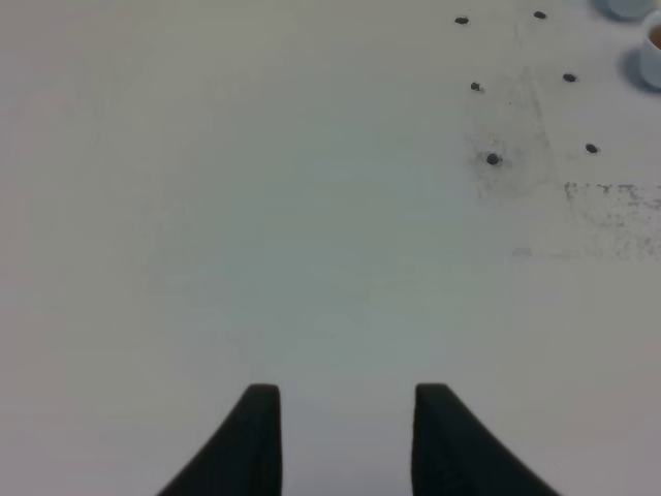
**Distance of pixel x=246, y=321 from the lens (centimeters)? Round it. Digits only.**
36

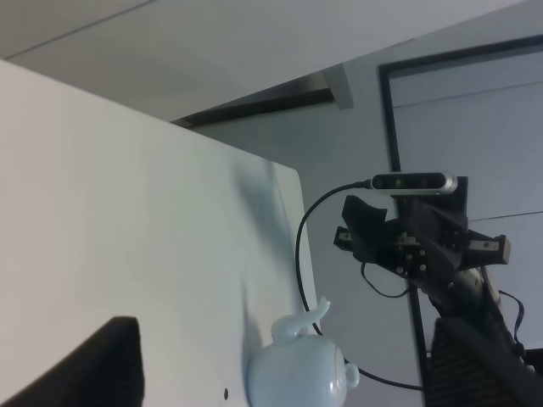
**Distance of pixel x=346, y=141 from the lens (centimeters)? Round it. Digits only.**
146

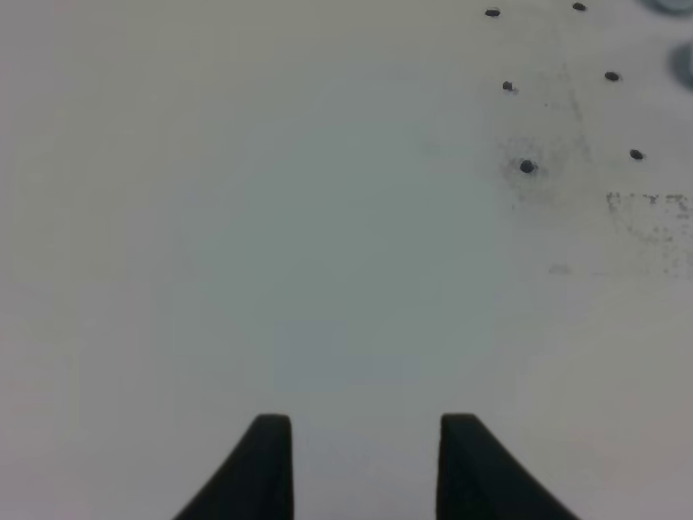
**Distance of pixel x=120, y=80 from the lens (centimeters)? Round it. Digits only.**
47

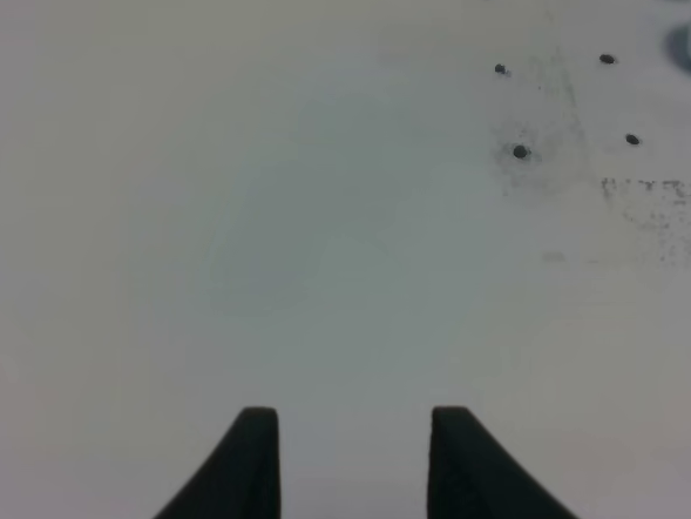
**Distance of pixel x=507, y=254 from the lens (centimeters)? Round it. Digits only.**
39

